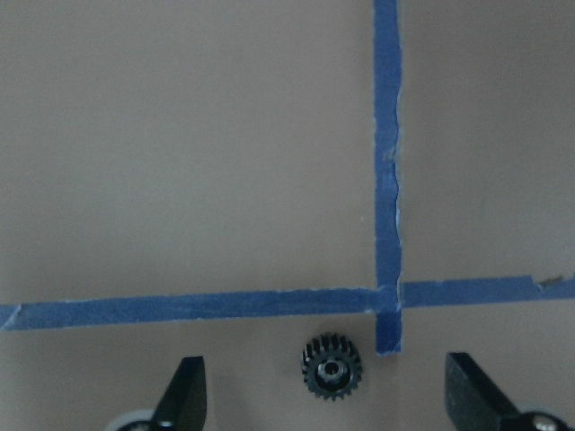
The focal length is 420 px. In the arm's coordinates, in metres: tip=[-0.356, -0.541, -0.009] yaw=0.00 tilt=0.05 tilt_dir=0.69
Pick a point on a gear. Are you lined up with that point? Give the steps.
Gear: pixel (332, 368)
Where the gripper would land: (322, 366)
Error right in the picture ≈ 0.003 m
Error up in the picture ≈ 0.001 m
Picture right, in the arm's axes = (cos(yaw), sin(yaw)) = (cos(0.00), sin(0.00)) = (1.000, 0.000)
Picture up, in the arm's axes = (-sin(yaw), cos(yaw)) = (0.000, 1.000)
Move = error right × picture right + error up × picture up = 0.003 × (1.000, 0.000) + 0.001 × (0.000, 1.000) = (0.003, 0.001) m
New position = tip + move = (-0.356, -0.541) + (0.003, 0.001) = (-0.353, -0.540) m
Length of the move = √(0.003² + 0.001²) = 0.003 m
Lined up (within 0.02 m)? 0.003 < 0.02, so yes
